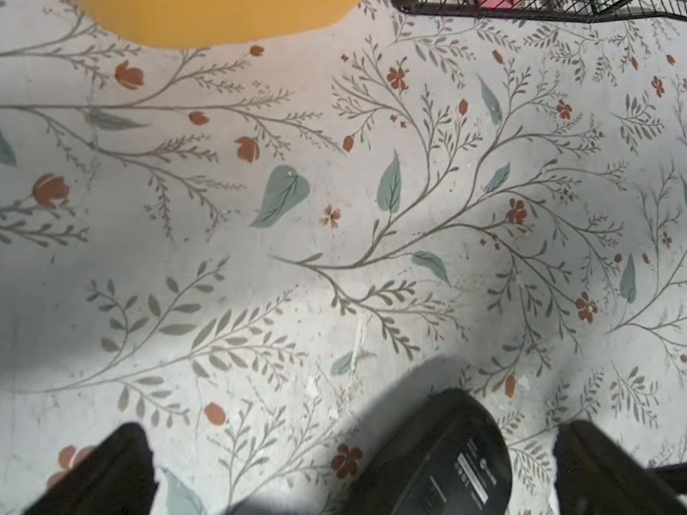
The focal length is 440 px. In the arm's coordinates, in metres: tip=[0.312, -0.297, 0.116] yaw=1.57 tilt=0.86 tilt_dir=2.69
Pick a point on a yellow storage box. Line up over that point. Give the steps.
Yellow storage box: pixel (230, 2)
Spot straight below the gripper: (239, 389)
Offset right in the picture ≈ -0.025 m
Offset up in the picture ≈ 0.124 m
Picture right, in the arm's axes = (cos(yaw), sin(yaw)) = (cos(1.57), sin(1.57)) = (0.001, 1.000)
Picture up, in the arm's axes = (-sin(yaw), cos(yaw)) = (-1.000, 0.001)
Move = offset right × picture right + offset up × picture up = -0.025 × (0.001, 1.000) + 0.124 × (-1.000, 0.001) = (-0.124, -0.025) m
New position = tip + move = (0.312, -0.297) + (-0.124, -0.025) = (0.188, -0.322) m
Length of the move = √((-0.124)² + (-0.025)²) = 0.126 m
Lined up to begin with (within 0.02 m)? 0.126 ≥ 0.02, so no
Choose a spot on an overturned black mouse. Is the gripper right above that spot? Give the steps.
Overturned black mouse: pixel (429, 497)
Spot straight below the gripper: (239, 389)
Offset right in the picture ≈ 0.069 m
Offset up in the picture ≈ -0.037 m
Picture right, in the arm's axes = (cos(yaw), sin(yaw)) = (cos(1.57), sin(1.57)) = (0.001, 1.000)
Picture up, in the arm's axes = (-sin(yaw), cos(yaw)) = (-1.000, 0.001)
Move = offset right × picture right + offset up × picture up = 0.069 × (0.001, 1.000) + (-0.037) × (-1.000, 0.001) = (0.037, 0.069) m
New position = tip + move = (0.312, -0.297) + (0.037, 0.069) = (0.349, -0.228) m
Length of the move = √(0.037² + 0.069²) = 0.078 m
Lined up (within 0.02 m)? 0.078 ≥ 0.02, so no
